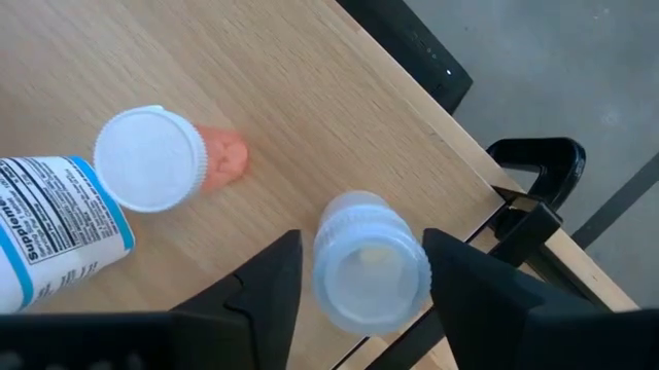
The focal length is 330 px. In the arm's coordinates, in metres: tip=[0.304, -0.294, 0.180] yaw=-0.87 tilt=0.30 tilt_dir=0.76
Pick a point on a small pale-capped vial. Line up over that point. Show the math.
Small pale-capped vial: pixel (372, 261)
Where the gripper would land: (369, 242)
Gap right in the image ~ -0.001 m
Gap up in the image ~ -0.001 m
Image right, in the arm's axes = (cos(yaw), sin(yaw)) = (cos(-0.87), sin(-0.87)) = (0.645, -0.764)
Image up, in the arm's axes = (-sin(yaw), cos(yaw)) = (0.764, 0.645)
Move = gap right * image right + gap up * image up = -0.001 * (0.645, -0.764) + (-0.001) * (0.764, 0.645) = (-0.001, 0.000) m
New position = tip + move = (0.304, -0.294) + (-0.001, 0.000) = (0.303, -0.294) m
Length of the move = sqrt((-0.001)**2 + 0.000**2) = 0.001 m
Lined up already (within 0.02 m)? 0.001 < 0.02, so yes
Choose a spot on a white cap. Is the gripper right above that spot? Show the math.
White cap: pixel (154, 159)
Where the gripper would land: (369, 242)
Gap right in the image ~ -0.055 m
Gap up in the image ~ 0.027 m
Image right, in the arm's axes = (cos(yaw), sin(yaw)) = (cos(-0.87), sin(-0.87)) = (0.645, -0.764)
Image up, in the arm's axes = (-sin(yaw), cos(yaw)) = (0.764, 0.645)
Move = gap right * image right + gap up * image up = -0.055 * (0.645, -0.764) + 0.027 * (0.764, 0.645) = (-0.015, 0.059) m
New position = tip + move = (0.304, -0.294) + (-0.015, 0.059) = (0.289, -0.235) m
Length of the move = sqrt((-0.015)**2 + 0.059**2) = 0.061 m
Lined up (within 0.02 m)? 0.061 >= 0.02, so no
